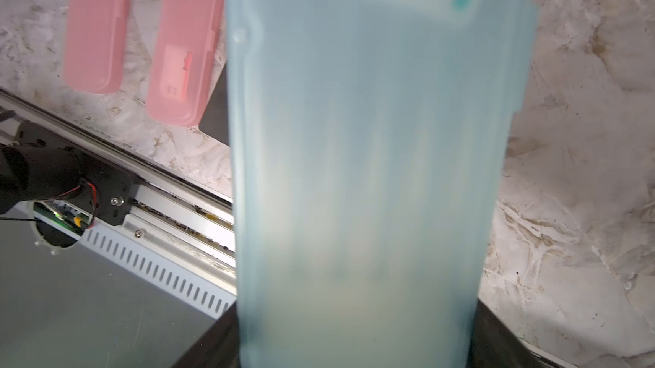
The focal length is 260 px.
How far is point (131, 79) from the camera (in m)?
0.36
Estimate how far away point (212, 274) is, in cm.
34.3
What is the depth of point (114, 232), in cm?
35.9
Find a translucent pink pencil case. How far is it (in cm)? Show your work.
Location: (176, 101)
Opposite edges: (158, 32), (216, 41)
Size in the image = √((216 − 158)² + (41 − 32)²) = 59 px
True size ≈ 8.1 cm
Depth = focal length × true size ÷ size in the image = 260 × 8.1 ÷ 59 = 35.7 cm
